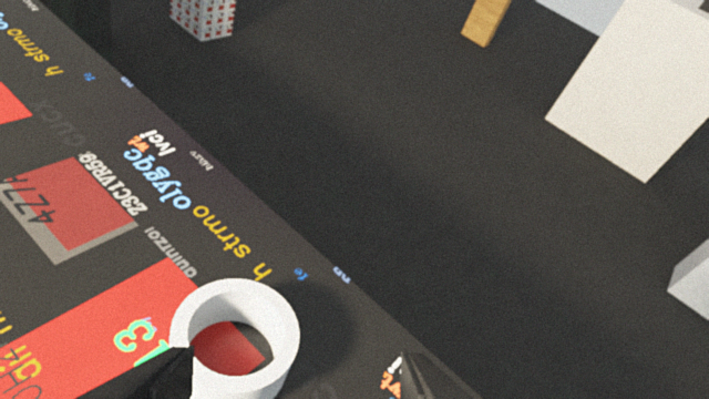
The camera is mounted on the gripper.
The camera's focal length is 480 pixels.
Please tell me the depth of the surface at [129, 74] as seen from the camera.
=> Its depth is about 188.7cm.
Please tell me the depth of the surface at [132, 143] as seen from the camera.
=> Its depth is about 56.3cm.
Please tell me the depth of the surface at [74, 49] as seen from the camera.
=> Its depth is about 65.6cm.
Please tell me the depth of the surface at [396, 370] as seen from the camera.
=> Its depth is about 45.5cm.
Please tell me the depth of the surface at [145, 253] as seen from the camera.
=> Its depth is about 46.5cm.
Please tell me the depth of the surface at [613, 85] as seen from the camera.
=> Its depth is about 240.9cm.
